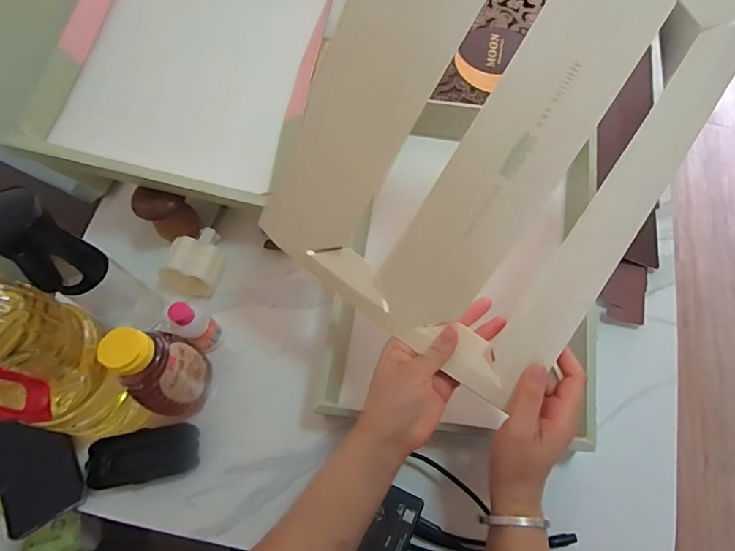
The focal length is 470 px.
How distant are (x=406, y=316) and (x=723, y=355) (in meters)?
1.274

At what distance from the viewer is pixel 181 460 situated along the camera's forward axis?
1.736ft

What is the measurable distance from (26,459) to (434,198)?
20.31 inches

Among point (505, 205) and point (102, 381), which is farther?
point (102, 381)

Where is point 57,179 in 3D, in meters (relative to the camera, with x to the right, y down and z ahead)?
(-0.435, -0.136, 0.707)

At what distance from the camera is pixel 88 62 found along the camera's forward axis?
644mm

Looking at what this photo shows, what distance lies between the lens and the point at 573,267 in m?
0.386

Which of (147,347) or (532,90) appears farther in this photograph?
(147,347)

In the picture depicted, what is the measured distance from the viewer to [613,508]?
1.538 feet

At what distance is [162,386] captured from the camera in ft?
1.561

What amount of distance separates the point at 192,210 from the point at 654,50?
529 millimetres

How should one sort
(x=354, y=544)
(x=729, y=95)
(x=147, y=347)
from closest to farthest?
(x=354, y=544) → (x=147, y=347) → (x=729, y=95)

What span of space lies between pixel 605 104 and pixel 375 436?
0.314 meters

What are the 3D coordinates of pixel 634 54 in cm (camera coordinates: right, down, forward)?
(19.2, -15.9, 32.4)

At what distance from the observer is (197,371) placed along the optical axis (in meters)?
0.535

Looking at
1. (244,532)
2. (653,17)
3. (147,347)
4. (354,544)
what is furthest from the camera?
(244,532)

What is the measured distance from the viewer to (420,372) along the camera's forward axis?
40.0 cm

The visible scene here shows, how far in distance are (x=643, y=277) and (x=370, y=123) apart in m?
0.430

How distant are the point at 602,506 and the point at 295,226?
1.386ft

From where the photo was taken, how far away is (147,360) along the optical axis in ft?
1.475

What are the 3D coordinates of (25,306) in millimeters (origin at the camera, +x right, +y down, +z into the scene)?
(-304, 28, 451)

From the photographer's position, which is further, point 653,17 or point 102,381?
point 102,381

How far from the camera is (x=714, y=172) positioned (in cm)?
153.5
